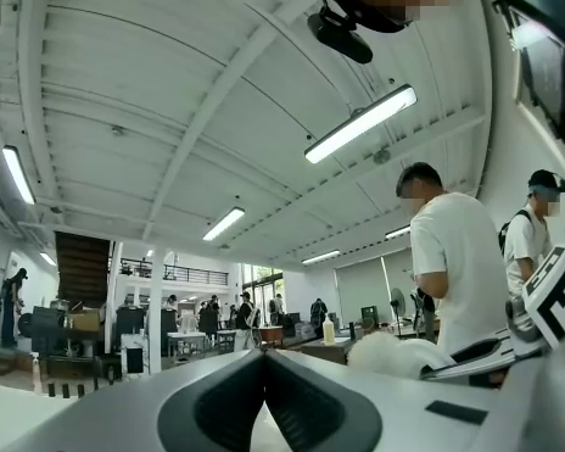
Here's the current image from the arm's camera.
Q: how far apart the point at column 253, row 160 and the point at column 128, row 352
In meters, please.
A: Approx. 3.4 metres.
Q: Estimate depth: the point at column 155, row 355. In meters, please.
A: Approx. 2.3 metres.
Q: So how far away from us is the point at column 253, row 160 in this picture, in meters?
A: Approx. 2.2 metres.
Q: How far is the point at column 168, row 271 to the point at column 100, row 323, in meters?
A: Approx. 2.5 metres.
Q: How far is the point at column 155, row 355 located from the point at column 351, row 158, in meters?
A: Approx. 4.5 metres.
